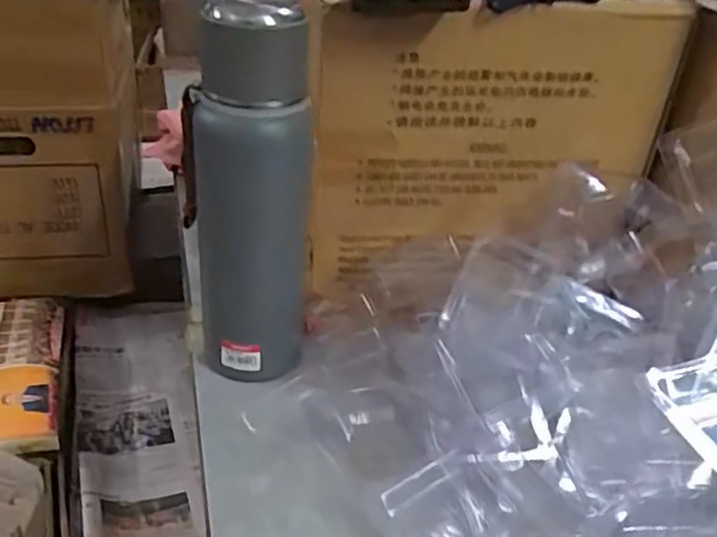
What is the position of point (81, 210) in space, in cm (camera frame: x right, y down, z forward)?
(-45.5, -9.3, 111.7)

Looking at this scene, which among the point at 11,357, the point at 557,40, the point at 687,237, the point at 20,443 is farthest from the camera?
the point at 11,357

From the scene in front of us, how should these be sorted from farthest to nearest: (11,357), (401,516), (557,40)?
(11,357), (557,40), (401,516)

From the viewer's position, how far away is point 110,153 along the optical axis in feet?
3.55

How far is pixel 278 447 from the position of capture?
19.21 inches

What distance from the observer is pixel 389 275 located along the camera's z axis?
0.62 metres

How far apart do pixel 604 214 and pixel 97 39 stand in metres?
0.72

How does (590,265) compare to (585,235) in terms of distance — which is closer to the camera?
(590,265)

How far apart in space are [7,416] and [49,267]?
1.062ft

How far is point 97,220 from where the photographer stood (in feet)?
3.71

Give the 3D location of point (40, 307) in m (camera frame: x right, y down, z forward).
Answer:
(-0.539, 0.066, 1.131)

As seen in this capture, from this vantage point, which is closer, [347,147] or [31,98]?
[347,147]

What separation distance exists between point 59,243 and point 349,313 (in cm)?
76.3

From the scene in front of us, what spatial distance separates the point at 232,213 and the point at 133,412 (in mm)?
641

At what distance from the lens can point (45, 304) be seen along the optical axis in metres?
1.14

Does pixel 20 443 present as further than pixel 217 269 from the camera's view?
Yes

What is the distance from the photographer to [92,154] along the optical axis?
107.7cm

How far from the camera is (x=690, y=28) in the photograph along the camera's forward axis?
22.35 inches

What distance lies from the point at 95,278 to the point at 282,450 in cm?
80.0

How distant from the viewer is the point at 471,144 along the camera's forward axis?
0.58 m

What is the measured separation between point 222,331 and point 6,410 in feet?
1.77

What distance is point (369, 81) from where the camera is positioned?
548 millimetres

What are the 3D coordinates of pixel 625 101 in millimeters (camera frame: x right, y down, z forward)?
(212, -130, 586)
